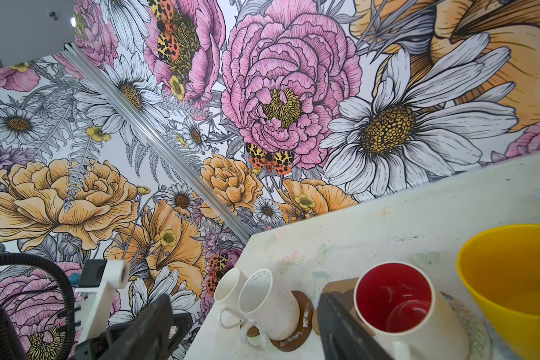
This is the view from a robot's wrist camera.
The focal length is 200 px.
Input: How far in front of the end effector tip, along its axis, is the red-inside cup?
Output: 4.8 inches
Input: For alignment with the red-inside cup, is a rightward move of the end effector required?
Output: yes
